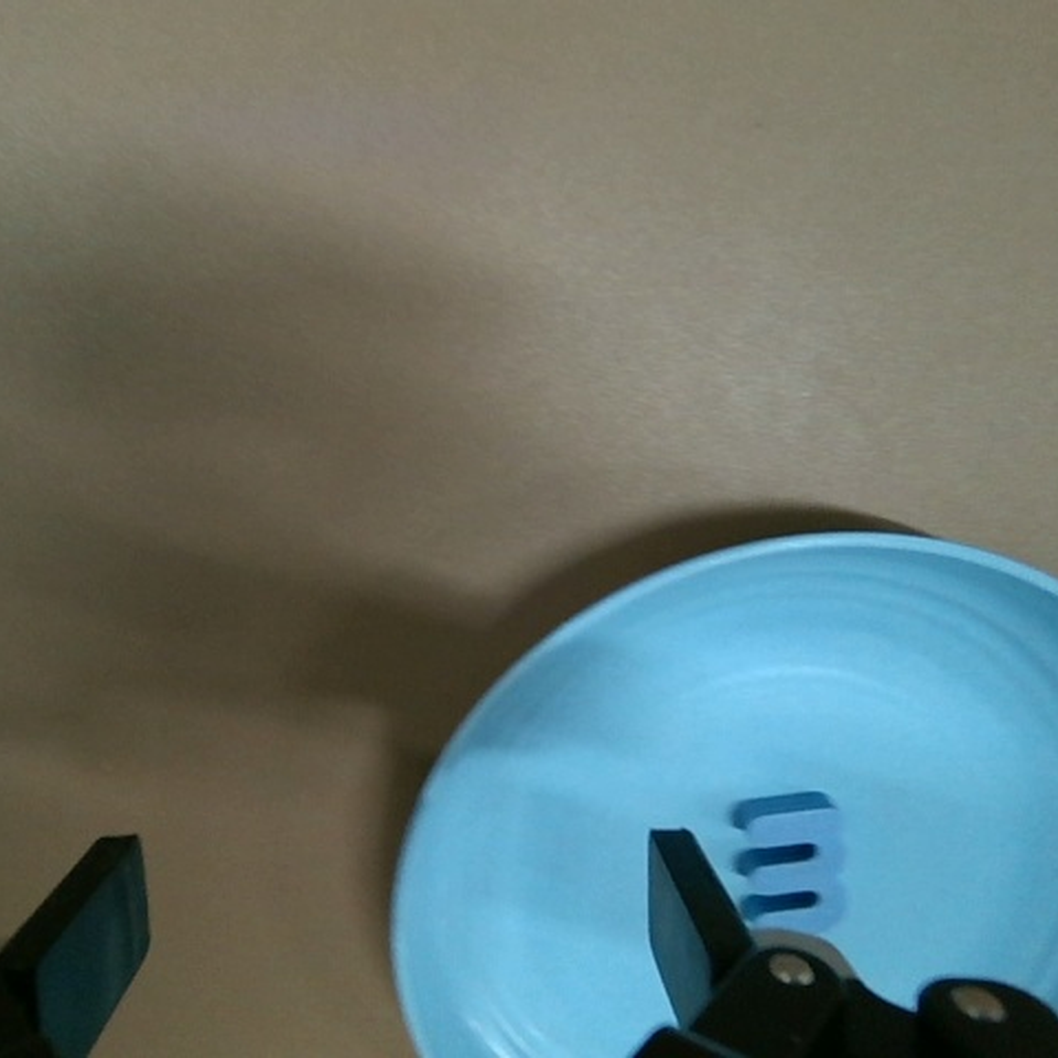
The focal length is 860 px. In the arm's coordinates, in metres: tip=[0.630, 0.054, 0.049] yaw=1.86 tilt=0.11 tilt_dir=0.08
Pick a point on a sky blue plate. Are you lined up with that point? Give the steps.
Sky blue plate: at (931, 684)
Spot straight below the gripper: (414, 723)
Offset right in the picture: about 0.126 m
Offset up in the picture: about 0.010 m
Picture right, in the arm's axes = (cos(yaw), sin(yaw)) = (cos(1.86), sin(1.86)) = (-0.285, 0.958)
Picture up, in the arm's axes = (-sin(yaw), cos(yaw)) = (-0.958, -0.285)
Move = offset right * picture right + offset up * picture up = 0.126 * (-0.285, 0.958) + 0.010 * (-0.958, -0.285) = (-0.045, 0.118) m
Target = tip + move = (0.630, 0.054) + (-0.045, 0.118) = (0.585, 0.172) m
Distance to move = sqrt((-0.045)^2 + 0.118^2) = 0.126 m
Lined up (within 0.02 m)? 0.126 >= 0.02, so no
